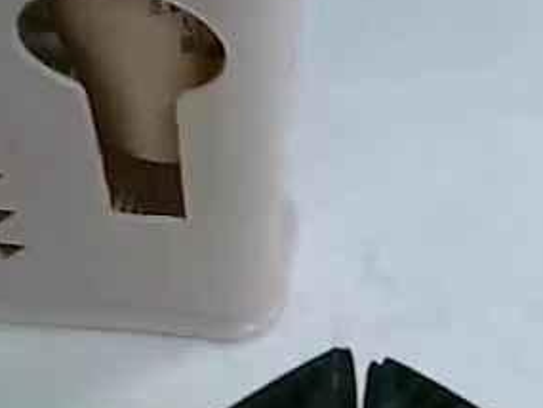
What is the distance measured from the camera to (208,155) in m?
0.23

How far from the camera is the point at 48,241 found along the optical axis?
0.27 metres

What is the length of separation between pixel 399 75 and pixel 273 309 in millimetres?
154

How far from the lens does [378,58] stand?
1.371 feet

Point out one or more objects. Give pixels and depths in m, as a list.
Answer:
- basket (65,172): 0.243 m

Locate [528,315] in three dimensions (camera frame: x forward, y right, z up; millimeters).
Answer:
(312, 96, -42)

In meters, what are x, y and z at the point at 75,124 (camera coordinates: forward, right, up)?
(0.228, -0.048, 0.020)

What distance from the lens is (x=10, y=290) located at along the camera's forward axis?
28.6 centimetres

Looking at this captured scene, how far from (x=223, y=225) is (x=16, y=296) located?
7.6 cm

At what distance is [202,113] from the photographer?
0.723ft

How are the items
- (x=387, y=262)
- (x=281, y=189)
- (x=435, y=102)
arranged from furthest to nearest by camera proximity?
1. (x=435, y=102)
2. (x=387, y=262)
3. (x=281, y=189)

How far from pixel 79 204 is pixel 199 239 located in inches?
1.37

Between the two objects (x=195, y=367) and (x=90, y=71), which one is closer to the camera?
(x=90, y=71)

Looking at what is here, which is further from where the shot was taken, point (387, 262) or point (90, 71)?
point (387, 262)

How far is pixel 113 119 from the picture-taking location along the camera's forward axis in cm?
22.9

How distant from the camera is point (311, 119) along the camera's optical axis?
0.39 meters

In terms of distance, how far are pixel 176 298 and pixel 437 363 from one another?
9.3cm

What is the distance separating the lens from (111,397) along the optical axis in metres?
0.29
